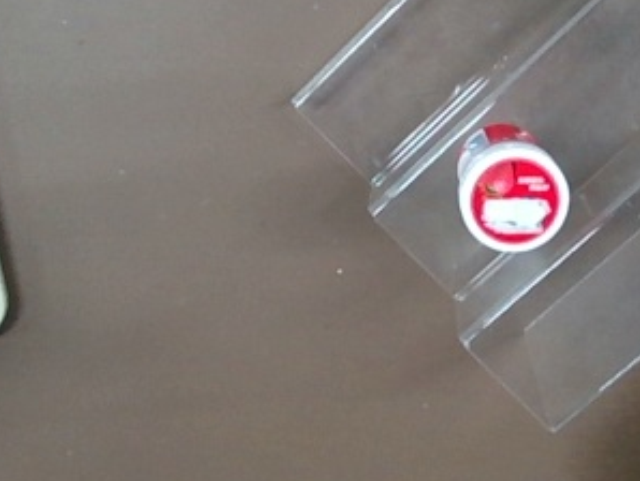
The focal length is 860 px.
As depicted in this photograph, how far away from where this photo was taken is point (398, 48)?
549 millimetres

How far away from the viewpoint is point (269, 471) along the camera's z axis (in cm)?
65.9

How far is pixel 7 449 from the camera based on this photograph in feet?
2.237

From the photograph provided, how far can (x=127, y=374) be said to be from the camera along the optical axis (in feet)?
2.129

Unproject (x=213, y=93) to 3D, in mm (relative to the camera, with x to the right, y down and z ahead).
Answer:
(-69, -97, 576)

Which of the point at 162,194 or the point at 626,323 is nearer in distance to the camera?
the point at 626,323

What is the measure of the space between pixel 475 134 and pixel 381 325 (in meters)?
0.200

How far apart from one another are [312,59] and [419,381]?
0.243 m

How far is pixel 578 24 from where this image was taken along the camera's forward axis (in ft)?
1.732

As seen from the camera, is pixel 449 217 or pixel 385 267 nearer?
pixel 449 217

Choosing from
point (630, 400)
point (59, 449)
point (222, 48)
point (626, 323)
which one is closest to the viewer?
point (626, 323)

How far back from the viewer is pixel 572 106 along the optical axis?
0.546 m

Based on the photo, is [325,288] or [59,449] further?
[59,449]

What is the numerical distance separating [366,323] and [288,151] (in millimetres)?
134

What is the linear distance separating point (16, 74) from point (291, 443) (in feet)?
1.039

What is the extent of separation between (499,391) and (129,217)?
0.288 m

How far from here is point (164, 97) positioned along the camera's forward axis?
0.581 meters

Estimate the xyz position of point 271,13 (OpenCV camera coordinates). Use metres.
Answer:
(-0.031, -0.146, 0.555)

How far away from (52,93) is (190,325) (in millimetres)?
180

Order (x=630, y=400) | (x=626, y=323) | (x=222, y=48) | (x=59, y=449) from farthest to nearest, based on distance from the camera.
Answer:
(x=59, y=449)
(x=630, y=400)
(x=222, y=48)
(x=626, y=323)

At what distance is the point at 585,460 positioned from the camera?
630 mm

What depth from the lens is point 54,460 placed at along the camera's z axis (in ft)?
2.230

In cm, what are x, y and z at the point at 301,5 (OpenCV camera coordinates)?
(-1.2, -15.1, 55.1)
